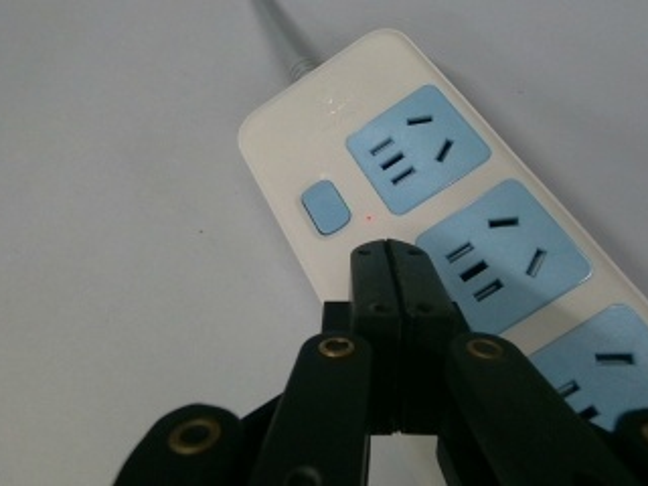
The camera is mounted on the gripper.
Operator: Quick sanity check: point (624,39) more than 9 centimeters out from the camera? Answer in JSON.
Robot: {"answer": true}
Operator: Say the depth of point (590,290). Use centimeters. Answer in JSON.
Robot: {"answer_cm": 10.5}
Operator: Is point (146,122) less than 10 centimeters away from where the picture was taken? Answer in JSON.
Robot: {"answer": false}
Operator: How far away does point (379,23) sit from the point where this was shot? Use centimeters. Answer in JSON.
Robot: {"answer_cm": 18.9}
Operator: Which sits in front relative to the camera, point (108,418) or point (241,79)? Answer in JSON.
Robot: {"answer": "point (108,418)"}
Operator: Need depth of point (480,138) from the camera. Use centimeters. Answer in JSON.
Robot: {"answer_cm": 12.7}
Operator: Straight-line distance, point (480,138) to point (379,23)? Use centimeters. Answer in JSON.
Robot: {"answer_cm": 9.3}
